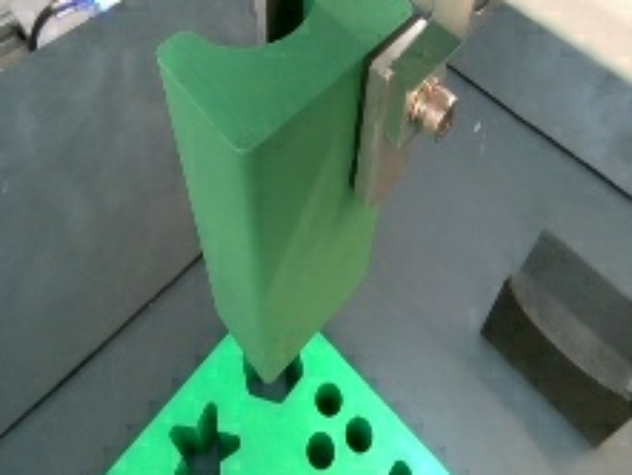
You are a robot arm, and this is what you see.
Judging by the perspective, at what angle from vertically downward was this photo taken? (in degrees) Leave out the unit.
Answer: 37
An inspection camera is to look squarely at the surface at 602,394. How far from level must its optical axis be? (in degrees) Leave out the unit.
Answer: 0
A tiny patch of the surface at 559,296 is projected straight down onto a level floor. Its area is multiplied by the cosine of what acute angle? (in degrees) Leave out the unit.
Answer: 28
